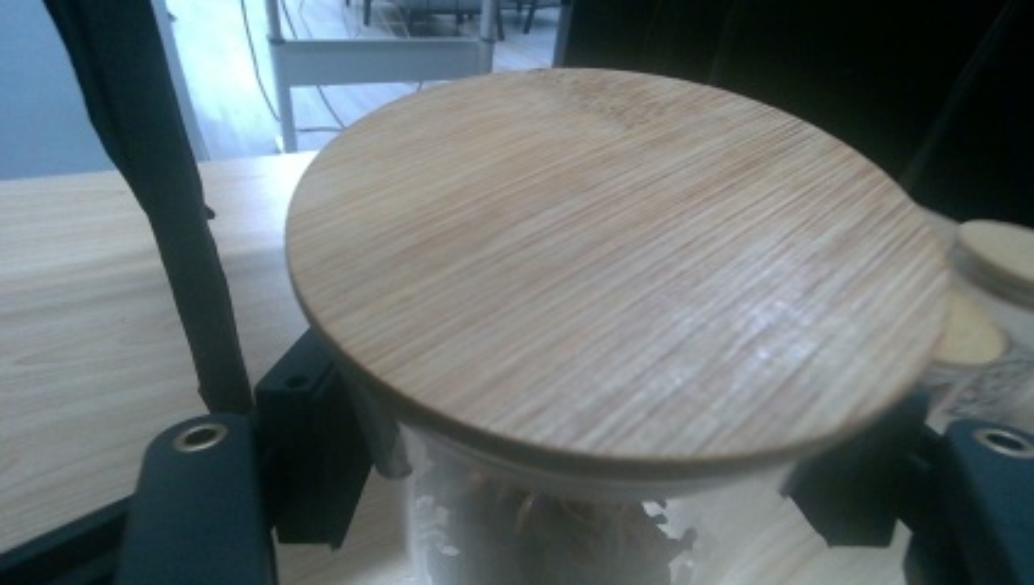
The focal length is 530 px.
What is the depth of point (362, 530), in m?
0.184
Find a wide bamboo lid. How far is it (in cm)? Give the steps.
Position in the image: (615, 257)
Edge pixels: (293, 285), (947, 285)
Apparent size = 947 − 293 = 654 px
Physical size ≈ 7.6 cm
Distance = focal length × physical size ÷ apparent size = 530 × 7.6 ÷ 654 = 6.2 cm
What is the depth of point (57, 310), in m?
0.266
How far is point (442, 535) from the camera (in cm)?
7.0
